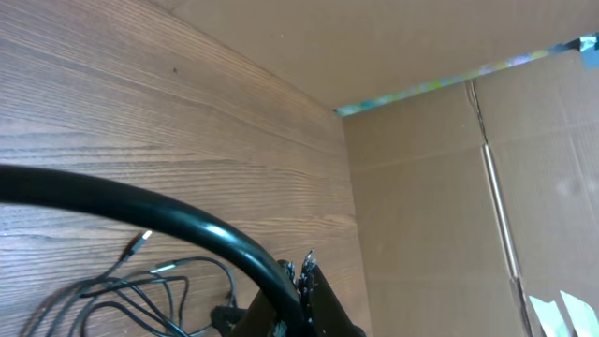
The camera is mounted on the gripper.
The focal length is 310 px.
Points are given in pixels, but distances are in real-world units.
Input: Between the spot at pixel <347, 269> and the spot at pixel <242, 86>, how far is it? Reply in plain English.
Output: Estimated: 62.2cm.
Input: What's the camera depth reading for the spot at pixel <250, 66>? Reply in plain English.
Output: The spot at pixel <250, 66> sits about 71.9cm away.
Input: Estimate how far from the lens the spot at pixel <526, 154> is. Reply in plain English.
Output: I'd estimate 83.4cm.
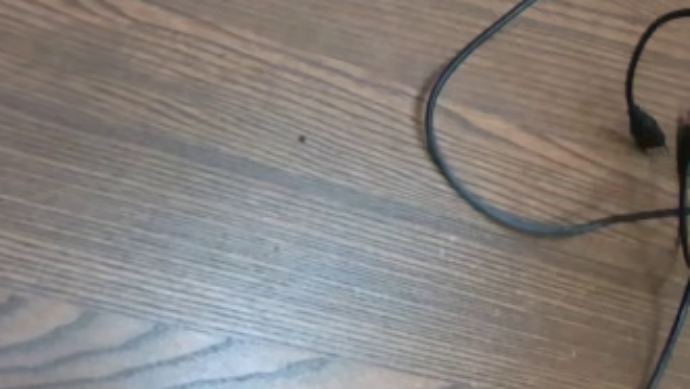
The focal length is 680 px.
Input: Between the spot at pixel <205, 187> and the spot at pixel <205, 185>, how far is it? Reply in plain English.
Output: Estimated: 0.1cm.
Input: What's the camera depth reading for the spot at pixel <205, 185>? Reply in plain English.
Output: The spot at pixel <205, 185> sits about 34.3cm away.
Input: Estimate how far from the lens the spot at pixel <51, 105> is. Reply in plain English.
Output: I'd estimate 33.3cm.
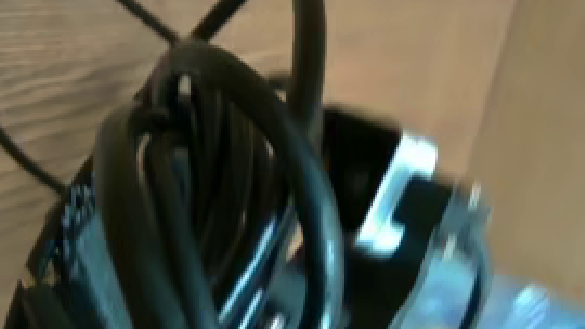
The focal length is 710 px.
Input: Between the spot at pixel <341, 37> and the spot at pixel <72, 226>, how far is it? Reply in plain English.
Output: Estimated: 36.3cm.
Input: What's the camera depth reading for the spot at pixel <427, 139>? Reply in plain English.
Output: The spot at pixel <427, 139> sits about 70.1cm away.
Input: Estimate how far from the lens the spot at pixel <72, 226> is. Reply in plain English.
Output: I'd estimate 16.3cm.
